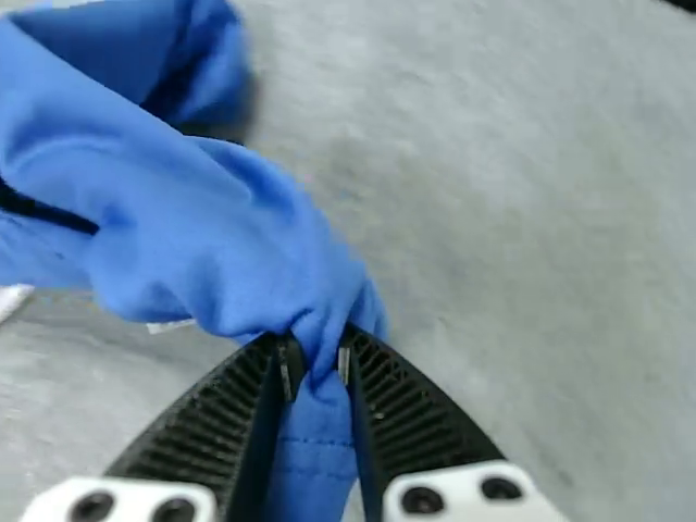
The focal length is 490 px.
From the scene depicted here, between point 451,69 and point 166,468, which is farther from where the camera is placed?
point 451,69

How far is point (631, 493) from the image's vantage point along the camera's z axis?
0.253m

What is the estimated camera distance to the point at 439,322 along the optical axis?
258 millimetres

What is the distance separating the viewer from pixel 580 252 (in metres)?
0.266

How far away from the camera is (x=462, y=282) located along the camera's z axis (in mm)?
261

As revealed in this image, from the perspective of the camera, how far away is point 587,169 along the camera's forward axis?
27.2 cm

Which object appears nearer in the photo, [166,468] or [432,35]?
[166,468]

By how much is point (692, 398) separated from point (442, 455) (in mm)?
243

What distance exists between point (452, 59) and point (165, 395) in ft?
0.779

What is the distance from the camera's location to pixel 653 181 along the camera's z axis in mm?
271

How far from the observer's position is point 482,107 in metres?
0.275

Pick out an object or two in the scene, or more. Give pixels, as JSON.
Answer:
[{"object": "bunched blue shirt", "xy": [185, 228]}]

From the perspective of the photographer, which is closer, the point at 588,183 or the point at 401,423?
the point at 401,423

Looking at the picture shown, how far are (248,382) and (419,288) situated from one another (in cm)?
16.9

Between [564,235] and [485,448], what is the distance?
212mm

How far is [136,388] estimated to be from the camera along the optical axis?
25.1 centimetres

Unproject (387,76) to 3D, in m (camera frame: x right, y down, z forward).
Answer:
(0.029, -0.098, 0.274)

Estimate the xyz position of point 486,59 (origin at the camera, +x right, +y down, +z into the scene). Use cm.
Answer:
(8.5, -11.0, 27.9)
